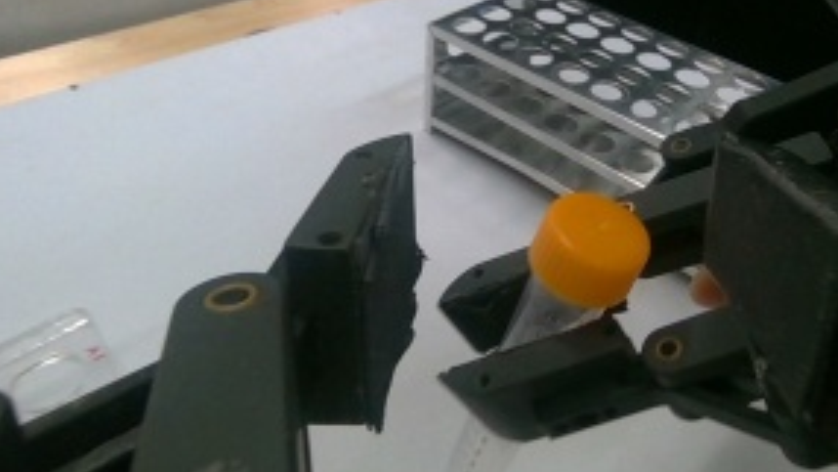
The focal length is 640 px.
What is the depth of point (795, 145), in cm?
13.6
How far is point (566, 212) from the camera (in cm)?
12.1
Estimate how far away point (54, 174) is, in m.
0.329
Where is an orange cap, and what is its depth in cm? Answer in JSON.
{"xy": [590, 241], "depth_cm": 11.7}
